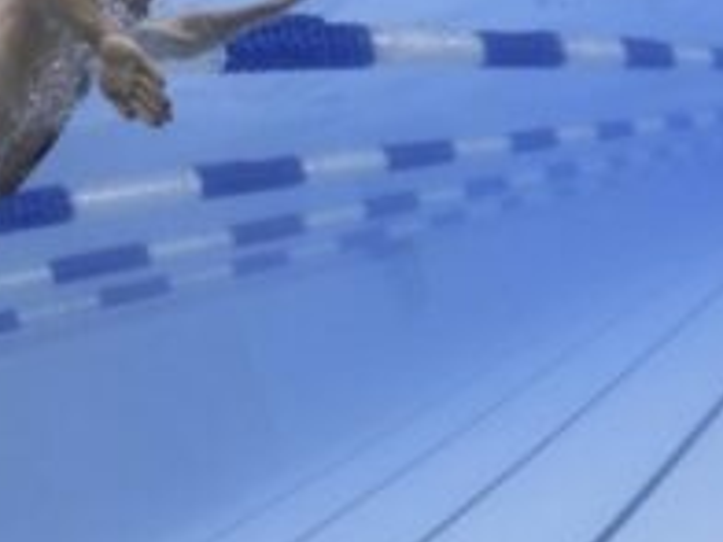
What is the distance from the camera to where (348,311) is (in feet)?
42.0

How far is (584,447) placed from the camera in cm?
710

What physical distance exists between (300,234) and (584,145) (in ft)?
17.8

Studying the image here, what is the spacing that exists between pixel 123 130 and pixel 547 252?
934 centimetres

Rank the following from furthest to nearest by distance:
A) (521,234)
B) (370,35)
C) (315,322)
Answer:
1. (521,234)
2. (315,322)
3. (370,35)

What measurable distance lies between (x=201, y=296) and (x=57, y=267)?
243 cm

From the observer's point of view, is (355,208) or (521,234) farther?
(521,234)

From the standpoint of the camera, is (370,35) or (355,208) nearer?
(370,35)

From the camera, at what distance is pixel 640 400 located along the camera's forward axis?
7849 mm

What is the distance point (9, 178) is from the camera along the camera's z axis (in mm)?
3447

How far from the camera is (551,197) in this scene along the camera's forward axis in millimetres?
17122

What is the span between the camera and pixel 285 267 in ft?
39.9

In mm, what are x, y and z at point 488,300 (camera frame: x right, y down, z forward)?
(1181, 274, 15051)

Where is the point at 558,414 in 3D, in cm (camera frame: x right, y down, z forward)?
(102, 76, 843)

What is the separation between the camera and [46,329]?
30.3ft

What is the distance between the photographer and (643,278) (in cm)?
1539

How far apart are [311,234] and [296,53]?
20.7 ft

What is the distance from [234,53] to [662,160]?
51.3 ft

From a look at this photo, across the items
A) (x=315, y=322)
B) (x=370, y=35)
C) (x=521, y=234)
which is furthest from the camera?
(x=521, y=234)

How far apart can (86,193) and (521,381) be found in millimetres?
4543

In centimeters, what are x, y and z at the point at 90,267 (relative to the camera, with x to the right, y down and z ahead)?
(-160, -2, 893)

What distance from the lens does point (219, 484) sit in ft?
34.0
